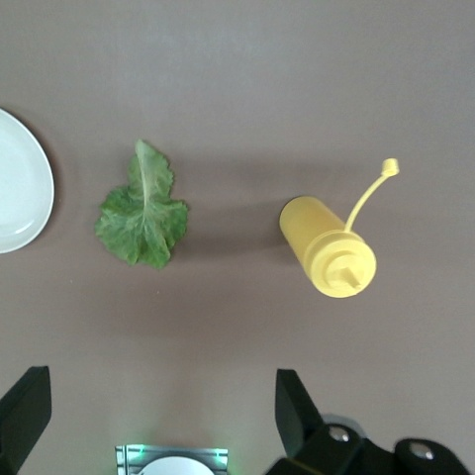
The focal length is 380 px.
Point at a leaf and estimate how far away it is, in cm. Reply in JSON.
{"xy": [141, 225], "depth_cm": 51.1}
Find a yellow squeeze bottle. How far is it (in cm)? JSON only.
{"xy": [333, 254], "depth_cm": 28.6}
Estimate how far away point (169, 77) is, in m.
0.466
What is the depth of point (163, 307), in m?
0.568
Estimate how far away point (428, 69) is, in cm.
45.2
